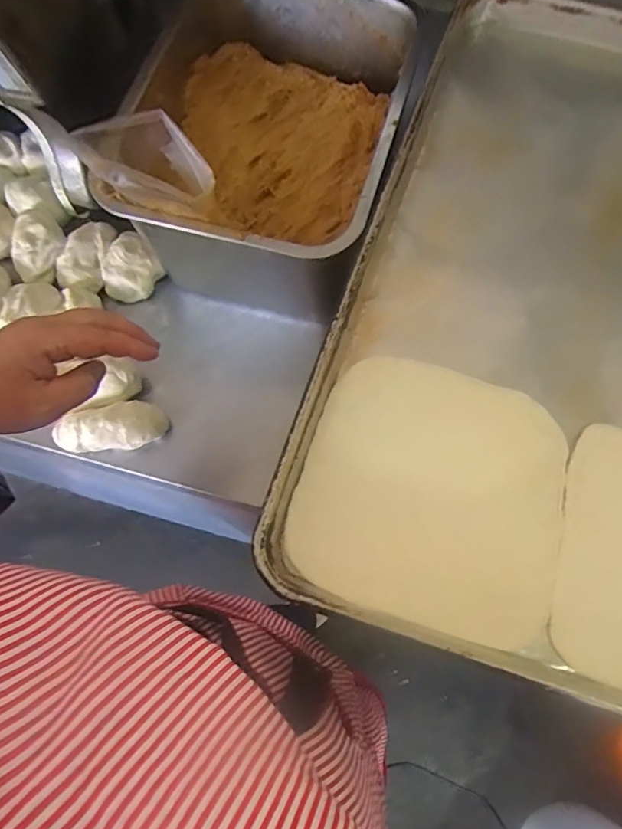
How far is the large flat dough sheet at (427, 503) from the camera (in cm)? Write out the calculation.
Edge pixels: (306, 457), (558, 539)
True size ≈ 19.3 cm
Size in the image = √((558 − 306)² + (539 − 457)²) = 265 px
Focal length ≈ 500 px
Depth = focal length × true size ÷ size in the image = 500 × 19.3 ÷ 265 = 36.4 cm
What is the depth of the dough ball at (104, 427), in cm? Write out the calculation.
Edge pixels: (52, 438), (169, 421)
True size ≈ 12.7 cm
Size in the image = √((169 − 52)² + (438 − 421)²) = 118 px
Depth = focal length × true size ÷ size in the image = 500 × 12.7 ÷ 118 = 53.8 cm
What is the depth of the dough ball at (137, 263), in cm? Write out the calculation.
Edge pixels: (107, 248), (152, 294)
True size ≈ 7.5 cm
Size in the image = √((152 − 107)² + (294 − 248)²) = 64 px
Depth = focal length × true size ÷ size in the image = 500 × 7.5 ÷ 64 = 58.6 cm
